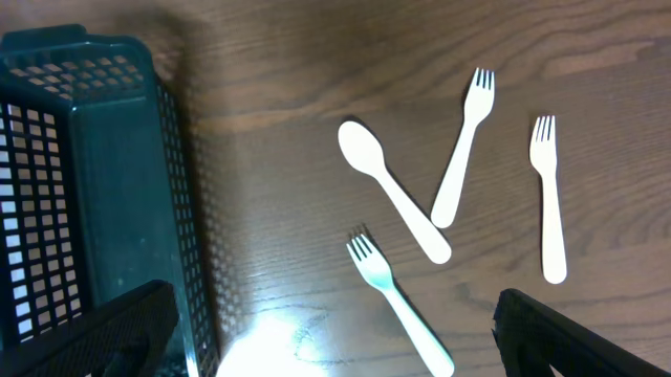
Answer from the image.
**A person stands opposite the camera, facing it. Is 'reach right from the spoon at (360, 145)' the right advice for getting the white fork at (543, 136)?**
No

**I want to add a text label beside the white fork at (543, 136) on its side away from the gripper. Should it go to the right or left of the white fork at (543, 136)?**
Right

